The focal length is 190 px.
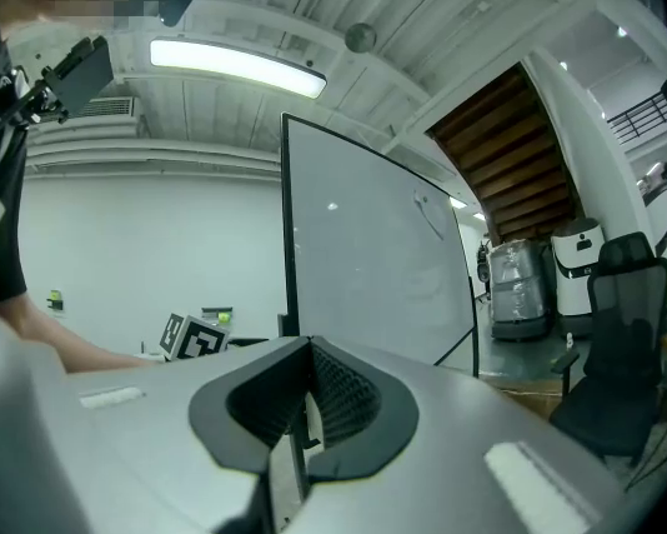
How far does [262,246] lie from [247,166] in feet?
2.832

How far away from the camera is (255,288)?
1.839 m

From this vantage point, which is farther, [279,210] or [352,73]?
[279,210]

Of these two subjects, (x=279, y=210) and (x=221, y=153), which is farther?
(x=279, y=210)

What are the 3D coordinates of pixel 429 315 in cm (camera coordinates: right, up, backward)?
(36.8, -19.1, -69.8)

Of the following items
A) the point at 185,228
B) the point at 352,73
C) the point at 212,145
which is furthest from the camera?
the point at 185,228

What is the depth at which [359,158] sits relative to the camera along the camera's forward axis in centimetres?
61.6

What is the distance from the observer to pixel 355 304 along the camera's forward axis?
486 mm

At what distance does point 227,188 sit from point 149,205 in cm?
89.5

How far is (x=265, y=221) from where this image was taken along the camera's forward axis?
6.525ft

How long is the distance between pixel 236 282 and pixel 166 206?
1.113 m

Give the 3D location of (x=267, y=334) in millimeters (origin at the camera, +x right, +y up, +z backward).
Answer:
(-658, -707, -1833)

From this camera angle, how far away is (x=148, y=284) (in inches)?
51.31

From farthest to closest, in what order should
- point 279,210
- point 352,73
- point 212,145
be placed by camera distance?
point 279,210
point 212,145
point 352,73

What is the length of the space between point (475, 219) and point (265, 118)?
5206mm

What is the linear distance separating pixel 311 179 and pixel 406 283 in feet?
1.495

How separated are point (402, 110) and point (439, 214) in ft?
4.842

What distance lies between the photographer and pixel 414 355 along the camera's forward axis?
0.610 m

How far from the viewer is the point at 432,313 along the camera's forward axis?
2.354 feet

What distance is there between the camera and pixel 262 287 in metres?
1.880

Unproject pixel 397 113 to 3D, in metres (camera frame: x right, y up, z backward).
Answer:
(0.726, 1.582, -1.583)

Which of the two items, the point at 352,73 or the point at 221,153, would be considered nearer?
the point at 352,73

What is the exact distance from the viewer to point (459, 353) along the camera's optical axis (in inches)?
64.35
